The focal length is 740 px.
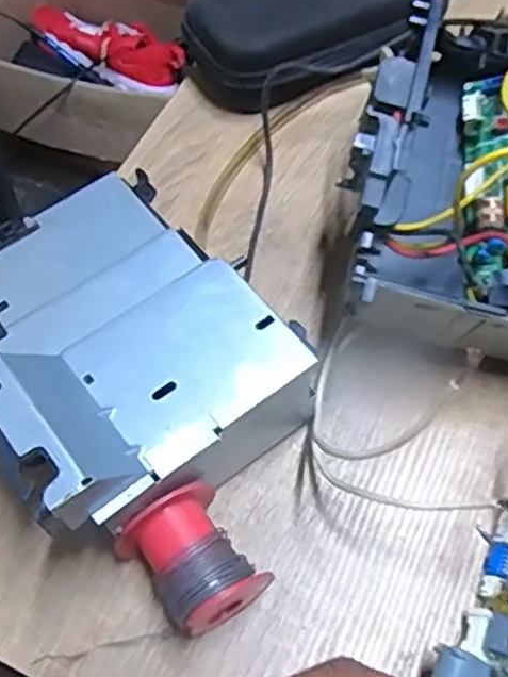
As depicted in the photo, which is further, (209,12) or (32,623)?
(209,12)

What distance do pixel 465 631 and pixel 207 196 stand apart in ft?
0.978

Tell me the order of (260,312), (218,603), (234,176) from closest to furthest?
(218,603), (260,312), (234,176)

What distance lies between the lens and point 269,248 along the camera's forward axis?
46.4 cm

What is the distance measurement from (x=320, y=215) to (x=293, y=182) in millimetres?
35

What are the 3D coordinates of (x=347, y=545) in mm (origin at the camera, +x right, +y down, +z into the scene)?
(47, 105, 371)

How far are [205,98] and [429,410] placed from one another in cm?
28.0

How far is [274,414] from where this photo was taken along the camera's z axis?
0.362 metres

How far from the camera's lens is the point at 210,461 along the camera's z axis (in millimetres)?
346

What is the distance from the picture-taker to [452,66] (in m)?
0.441

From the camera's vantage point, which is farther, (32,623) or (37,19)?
(37,19)

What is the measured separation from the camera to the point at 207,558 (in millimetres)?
320

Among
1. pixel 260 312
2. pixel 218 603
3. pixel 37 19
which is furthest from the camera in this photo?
pixel 37 19

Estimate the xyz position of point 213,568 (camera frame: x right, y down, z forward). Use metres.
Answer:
(-0.018, 0.101, 0.316)

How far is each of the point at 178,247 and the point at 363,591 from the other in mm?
201

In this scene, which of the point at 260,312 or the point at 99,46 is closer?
the point at 260,312

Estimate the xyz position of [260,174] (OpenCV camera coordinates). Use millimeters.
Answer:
(4, -109, 494)

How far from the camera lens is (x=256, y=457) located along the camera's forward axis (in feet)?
1.262

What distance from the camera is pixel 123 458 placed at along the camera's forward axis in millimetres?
316

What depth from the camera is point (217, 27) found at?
0.498 metres

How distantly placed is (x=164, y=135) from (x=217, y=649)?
339mm

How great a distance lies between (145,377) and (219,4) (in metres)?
0.294

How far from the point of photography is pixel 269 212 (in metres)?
0.477
